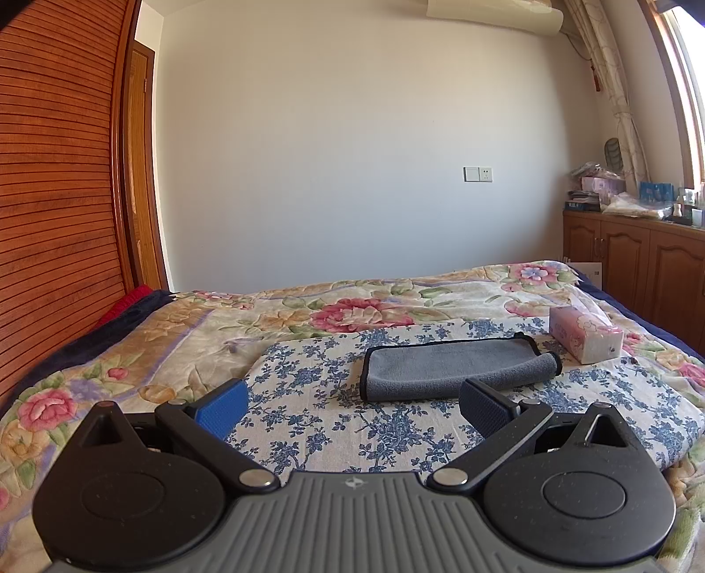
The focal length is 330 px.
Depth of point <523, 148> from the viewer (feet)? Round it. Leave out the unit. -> 5
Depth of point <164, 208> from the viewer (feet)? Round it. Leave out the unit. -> 6
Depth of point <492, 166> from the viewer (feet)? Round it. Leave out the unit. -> 5
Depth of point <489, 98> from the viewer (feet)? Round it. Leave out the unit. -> 5
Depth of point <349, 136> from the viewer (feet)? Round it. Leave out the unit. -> 5
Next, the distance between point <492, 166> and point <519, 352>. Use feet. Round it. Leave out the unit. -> 5
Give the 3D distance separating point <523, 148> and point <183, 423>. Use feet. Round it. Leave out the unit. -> 7
